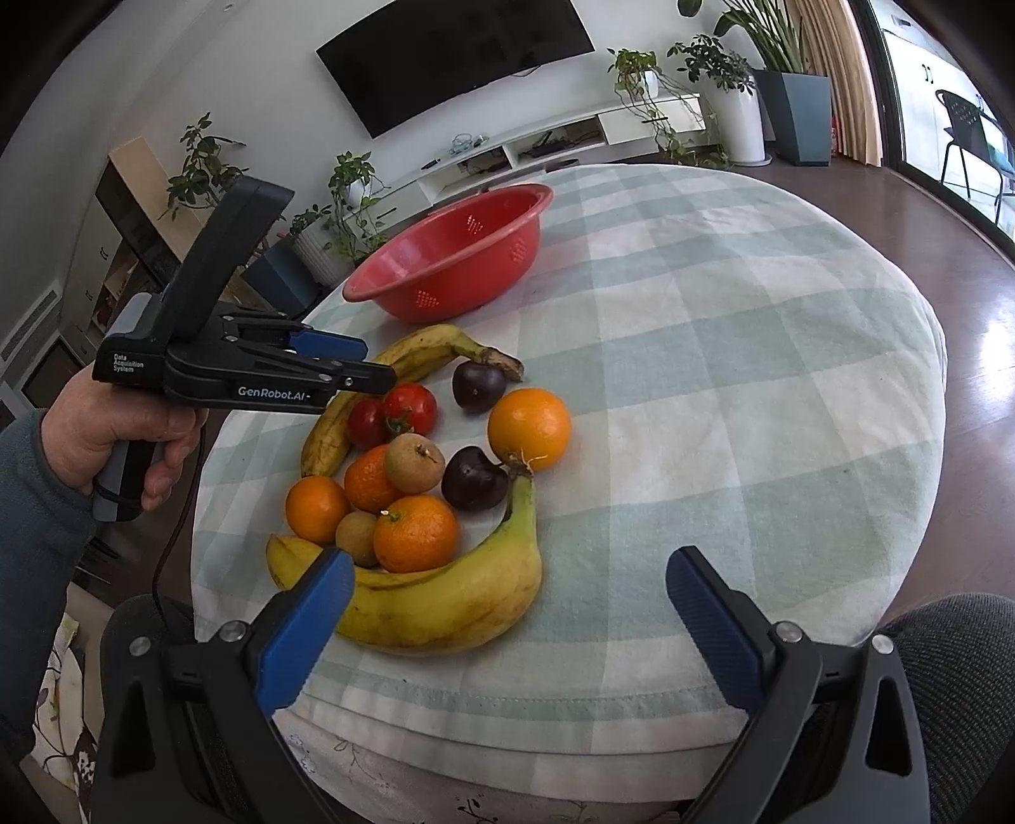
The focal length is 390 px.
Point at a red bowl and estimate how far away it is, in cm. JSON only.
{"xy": [463, 255], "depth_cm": 22.2}
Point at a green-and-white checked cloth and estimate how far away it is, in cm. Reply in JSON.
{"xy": [748, 373], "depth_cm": 15.9}
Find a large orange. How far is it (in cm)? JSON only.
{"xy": [530, 421], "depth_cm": 15.9}
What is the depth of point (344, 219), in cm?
183.7
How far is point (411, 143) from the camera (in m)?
1.721
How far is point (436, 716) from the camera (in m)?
0.115
